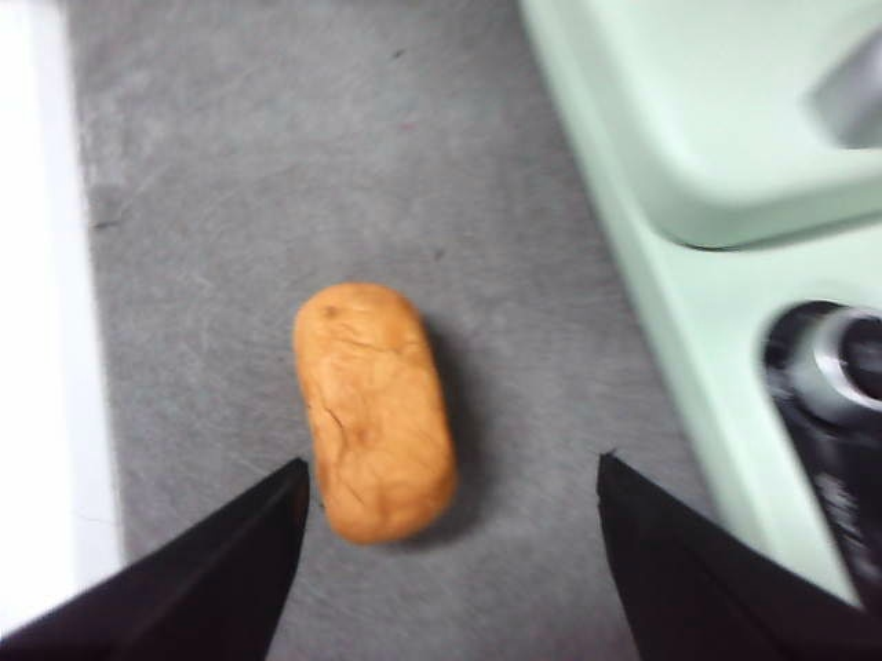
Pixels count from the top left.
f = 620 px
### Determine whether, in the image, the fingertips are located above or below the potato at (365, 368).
below

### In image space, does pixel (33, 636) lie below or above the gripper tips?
below

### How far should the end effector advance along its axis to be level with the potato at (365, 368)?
8.3cm

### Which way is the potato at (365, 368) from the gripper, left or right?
left

